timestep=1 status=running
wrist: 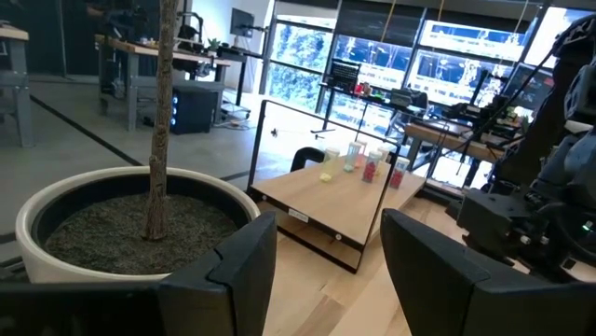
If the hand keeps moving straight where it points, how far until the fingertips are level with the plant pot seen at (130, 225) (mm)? 72
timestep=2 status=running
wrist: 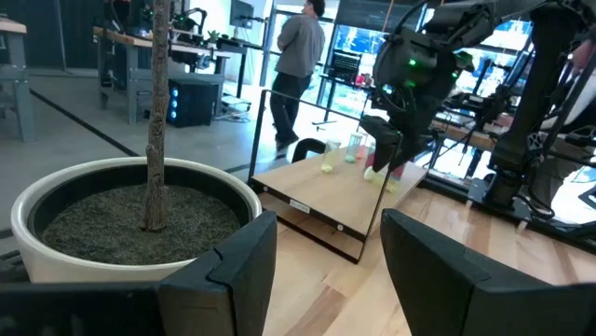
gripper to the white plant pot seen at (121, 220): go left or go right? left
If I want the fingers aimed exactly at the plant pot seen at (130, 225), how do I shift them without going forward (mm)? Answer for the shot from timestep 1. left: 120; down: 43
